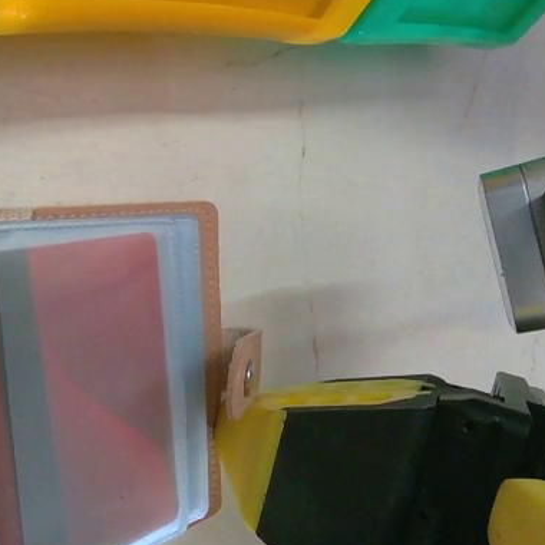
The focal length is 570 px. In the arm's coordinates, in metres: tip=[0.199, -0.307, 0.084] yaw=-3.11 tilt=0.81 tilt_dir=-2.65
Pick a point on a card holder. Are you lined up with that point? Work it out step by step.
Card holder: at (20, 366)
Going straight down, the gripper lands at: (52, 430)
Offset right in the image ≈ -0.007 m
Offset up in the image ≈ 0.017 m
Image right, in the arm's axes = (cos(yaw), sin(yaw)) = (cos(-3.11), sin(-3.11)) = (-1.000, -0.032)
Image up, in the arm's axes = (-sin(yaw), cos(yaw)) = (0.032, -1.000)
Move = offset right · image right + offset up · image up = -0.007 · (-1.000, -0.032) + 0.017 · (0.032, -1.000) = (0.008, -0.017) m
Goal = tip + move = (0.199, -0.307) + (0.008, -0.017) = (0.207, -0.324) m
Length of the move = √(0.008² + (-0.017)²) = 0.019 m
Lined up (within 0.02 m)? 0.019 < 0.02, so yes
